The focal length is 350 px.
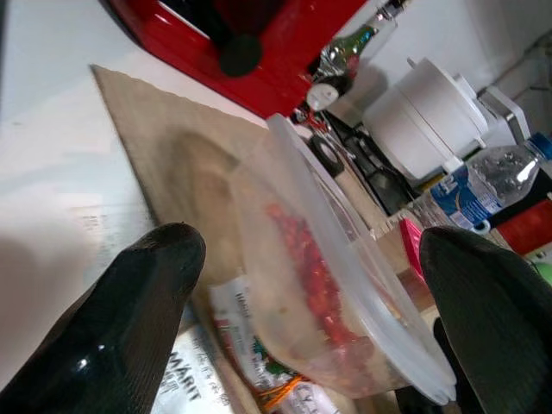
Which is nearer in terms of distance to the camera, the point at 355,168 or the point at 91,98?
the point at 91,98

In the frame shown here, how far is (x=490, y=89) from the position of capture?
95.2 cm

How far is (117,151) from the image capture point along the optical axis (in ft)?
0.733

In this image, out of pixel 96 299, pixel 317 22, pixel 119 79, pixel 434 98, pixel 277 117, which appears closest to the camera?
pixel 96 299

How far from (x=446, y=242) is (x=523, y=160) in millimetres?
343

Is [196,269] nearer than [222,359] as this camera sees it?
Yes

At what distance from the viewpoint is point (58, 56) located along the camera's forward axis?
240 mm

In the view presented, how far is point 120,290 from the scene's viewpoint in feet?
0.209

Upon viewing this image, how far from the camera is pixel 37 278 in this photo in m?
0.140

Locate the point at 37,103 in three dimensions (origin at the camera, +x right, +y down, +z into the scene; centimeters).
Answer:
(-13.9, -6.0, 20.1)

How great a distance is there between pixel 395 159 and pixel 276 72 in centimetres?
37.3

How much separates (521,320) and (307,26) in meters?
0.385

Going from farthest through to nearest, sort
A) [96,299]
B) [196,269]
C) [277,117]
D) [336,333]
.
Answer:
[277,117]
[336,333]
[196,269]
[96,299]

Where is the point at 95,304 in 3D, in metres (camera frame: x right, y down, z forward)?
(-0.032, 0.017, 0.061)

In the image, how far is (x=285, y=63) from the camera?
0.406 meters

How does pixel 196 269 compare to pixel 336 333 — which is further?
pixel 336 333

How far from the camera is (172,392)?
0.151 metres

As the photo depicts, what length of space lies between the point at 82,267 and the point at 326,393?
144 millimetres

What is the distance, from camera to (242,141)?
37.3cm

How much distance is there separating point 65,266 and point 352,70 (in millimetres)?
553

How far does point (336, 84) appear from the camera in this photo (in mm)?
601

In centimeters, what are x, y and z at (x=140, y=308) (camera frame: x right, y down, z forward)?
(-2.5, 1.8, 6.2)

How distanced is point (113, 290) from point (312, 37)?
1.301 ft
